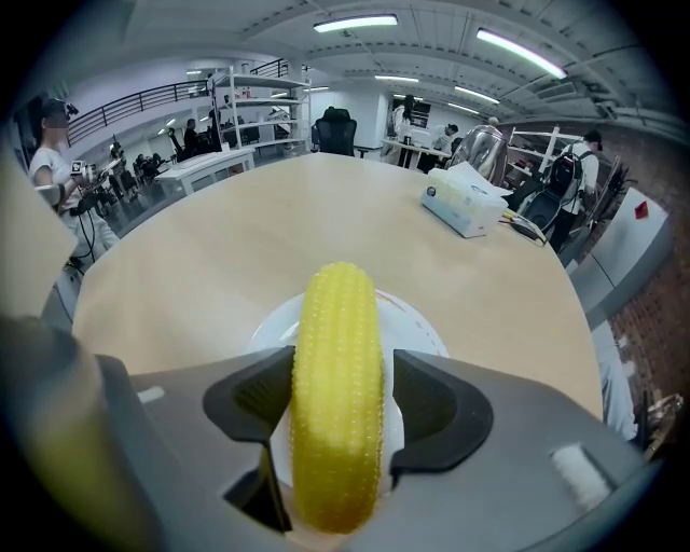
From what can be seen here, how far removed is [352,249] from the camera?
202 millimetres

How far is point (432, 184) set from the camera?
26.6cm

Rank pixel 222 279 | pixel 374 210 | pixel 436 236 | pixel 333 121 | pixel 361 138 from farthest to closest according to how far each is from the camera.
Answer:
pixel 361 138 > pixel 333 121 > pixel 374 210 > pixel 436 236 > pixel 222 279

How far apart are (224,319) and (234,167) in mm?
3482

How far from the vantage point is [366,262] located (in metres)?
0.187

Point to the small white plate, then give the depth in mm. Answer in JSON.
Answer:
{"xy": [419, 326], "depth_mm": 124}

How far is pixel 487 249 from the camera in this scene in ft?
0.729

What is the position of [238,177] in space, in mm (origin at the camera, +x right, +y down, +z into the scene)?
(-339, -293, 421)

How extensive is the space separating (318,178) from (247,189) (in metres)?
0.185

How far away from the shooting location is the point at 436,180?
255 millimetres

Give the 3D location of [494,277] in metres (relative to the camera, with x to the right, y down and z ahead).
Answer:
(0.207, 0.011, 0.180)

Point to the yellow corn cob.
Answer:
[335, 388]

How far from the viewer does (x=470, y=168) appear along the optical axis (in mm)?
247

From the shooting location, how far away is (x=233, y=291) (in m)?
0.150

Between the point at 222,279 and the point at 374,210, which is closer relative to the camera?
the point at 222,279

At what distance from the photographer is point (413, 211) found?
0.940 ft

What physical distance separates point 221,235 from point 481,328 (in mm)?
361

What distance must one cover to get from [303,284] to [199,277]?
0.441 feet

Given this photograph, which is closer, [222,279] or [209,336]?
[209,336]
